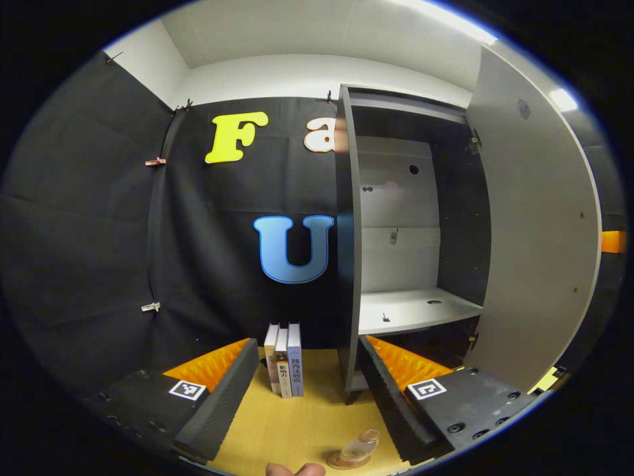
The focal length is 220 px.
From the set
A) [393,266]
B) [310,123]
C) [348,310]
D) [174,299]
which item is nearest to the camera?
[348,310]

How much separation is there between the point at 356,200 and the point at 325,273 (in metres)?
0.520

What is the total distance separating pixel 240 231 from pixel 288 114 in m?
0.682

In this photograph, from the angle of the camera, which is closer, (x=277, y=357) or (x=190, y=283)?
(x=277, y=357)

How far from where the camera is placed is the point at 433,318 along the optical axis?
402mm

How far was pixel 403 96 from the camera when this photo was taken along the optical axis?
0.410m

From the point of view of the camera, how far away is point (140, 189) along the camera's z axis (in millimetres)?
640

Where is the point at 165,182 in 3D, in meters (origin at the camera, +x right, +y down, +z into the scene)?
(-0.681, -0.287, 0.745)

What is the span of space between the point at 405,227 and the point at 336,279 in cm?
36.7

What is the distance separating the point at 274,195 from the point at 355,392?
83.9 centimetres

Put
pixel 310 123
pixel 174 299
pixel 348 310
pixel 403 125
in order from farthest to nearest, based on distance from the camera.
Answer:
1. pixel 310 123
2. pixel 174 299
3. pixel 403 125
4. pixel 348 310

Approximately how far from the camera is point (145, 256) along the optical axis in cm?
67.5

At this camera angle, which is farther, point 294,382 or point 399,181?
point 399,181

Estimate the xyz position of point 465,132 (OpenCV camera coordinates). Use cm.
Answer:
(44.4, -35.1, 43.2)

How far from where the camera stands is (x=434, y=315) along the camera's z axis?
1.372 ft

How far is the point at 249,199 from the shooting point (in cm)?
81.7

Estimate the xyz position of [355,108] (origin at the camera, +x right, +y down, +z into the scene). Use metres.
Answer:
(0.103, -0.372, 0.438)

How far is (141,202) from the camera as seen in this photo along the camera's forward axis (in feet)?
2.142

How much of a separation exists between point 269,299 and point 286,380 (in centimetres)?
41.3

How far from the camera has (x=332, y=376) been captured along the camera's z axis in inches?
23.30

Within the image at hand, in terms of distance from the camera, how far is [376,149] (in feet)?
2.220

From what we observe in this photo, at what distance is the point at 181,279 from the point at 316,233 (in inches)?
24.85

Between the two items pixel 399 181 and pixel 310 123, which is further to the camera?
pixel 310 123
